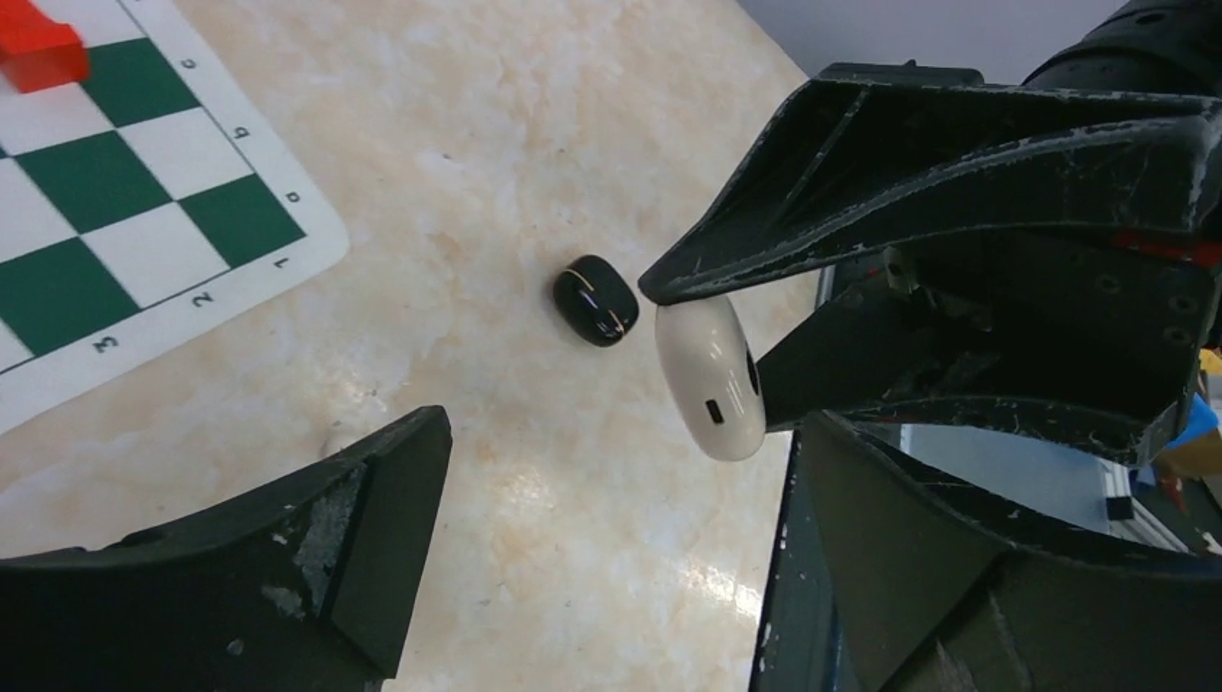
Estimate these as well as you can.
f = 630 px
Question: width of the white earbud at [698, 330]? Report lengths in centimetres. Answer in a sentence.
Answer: I'd put it at 2.4 cm.

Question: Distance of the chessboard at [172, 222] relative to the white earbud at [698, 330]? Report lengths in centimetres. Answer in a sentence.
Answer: It comes to 24.1 cm.

